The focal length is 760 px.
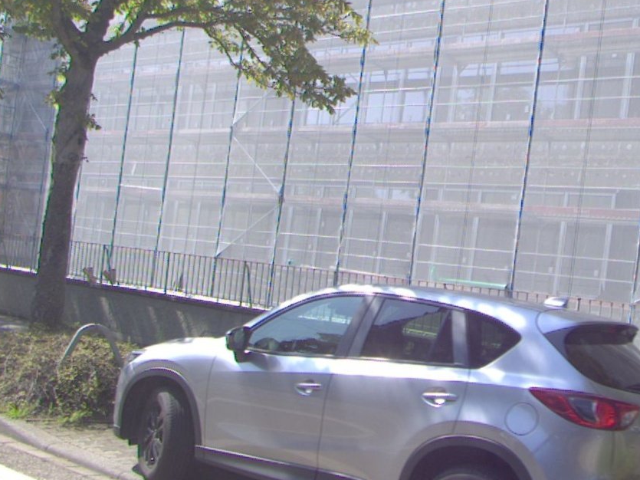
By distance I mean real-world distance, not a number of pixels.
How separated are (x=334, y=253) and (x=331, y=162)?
153 inches

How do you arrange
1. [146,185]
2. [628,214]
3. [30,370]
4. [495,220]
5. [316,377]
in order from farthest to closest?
[146,185] → [495,220] → [628,214] → [30,370] → [316,377]

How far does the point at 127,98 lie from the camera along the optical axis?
96.9 feet

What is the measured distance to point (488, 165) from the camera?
20.5m

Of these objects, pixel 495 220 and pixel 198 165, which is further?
pixel 198 165

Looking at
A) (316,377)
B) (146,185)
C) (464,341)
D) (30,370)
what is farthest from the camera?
(146,185)

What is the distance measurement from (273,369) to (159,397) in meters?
1.10

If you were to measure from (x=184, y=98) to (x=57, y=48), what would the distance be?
18.2 m

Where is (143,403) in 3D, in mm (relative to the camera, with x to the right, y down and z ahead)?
(-1340, 1240, 6210)

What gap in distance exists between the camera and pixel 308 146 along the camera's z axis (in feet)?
82.9

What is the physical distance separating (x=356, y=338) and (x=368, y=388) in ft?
1.27

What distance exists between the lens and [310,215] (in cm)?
2255

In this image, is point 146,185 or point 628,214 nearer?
point 628,214

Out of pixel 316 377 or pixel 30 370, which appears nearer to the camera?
pixel 316 377

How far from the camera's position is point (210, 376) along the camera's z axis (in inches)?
218

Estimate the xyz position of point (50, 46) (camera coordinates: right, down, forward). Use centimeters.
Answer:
(-280, -197, 912)

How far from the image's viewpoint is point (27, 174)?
110ft

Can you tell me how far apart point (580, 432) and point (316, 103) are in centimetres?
546

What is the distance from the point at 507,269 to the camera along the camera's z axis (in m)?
19.6

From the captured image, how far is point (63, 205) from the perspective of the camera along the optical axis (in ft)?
30.7

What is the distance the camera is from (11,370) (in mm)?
8225

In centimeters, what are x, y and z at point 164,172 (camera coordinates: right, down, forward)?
(-558, -233, 3032)

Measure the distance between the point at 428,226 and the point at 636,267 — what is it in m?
5.77
